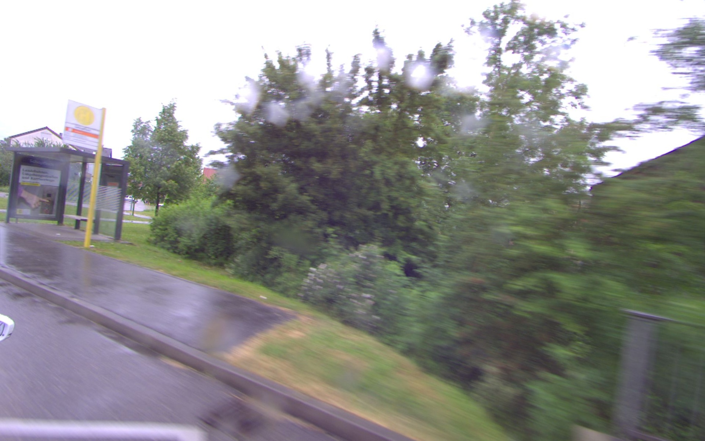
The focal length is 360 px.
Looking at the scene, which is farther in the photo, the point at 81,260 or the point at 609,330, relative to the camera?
the point at 81,260

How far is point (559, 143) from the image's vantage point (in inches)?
120

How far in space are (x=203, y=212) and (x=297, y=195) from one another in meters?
4.30

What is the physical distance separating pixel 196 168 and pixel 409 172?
1471cm

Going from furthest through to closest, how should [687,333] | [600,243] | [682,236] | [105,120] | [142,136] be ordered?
[142,136] > [105,120] > [600,243] > [682,236] > [687,333]

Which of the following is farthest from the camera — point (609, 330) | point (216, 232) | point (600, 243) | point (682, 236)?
point (216, 232)

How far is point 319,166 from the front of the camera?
946 centimetres

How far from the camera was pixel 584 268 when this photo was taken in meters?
3.99

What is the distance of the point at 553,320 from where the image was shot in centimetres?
388

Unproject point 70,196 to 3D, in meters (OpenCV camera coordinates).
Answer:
(-10.71, -1.24, 13.69)

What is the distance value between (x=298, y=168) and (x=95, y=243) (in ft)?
20.3

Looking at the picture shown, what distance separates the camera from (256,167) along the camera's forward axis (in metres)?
9.21

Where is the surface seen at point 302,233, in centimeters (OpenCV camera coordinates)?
(-140, 9, 977)

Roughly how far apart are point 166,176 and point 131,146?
2849 millimetres

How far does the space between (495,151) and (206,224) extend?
10.0 metres

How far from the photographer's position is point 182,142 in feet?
63.6

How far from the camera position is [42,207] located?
13.3 metres

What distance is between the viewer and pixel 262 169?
8.94 metres

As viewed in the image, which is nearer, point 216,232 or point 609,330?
point 609,330

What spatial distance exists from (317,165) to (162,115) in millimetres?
14686

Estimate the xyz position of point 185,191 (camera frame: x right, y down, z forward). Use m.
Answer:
(-9.43, -2.10, 20.22)

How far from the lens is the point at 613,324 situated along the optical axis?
131 inches

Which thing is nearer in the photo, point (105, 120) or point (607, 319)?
point (607, 319)
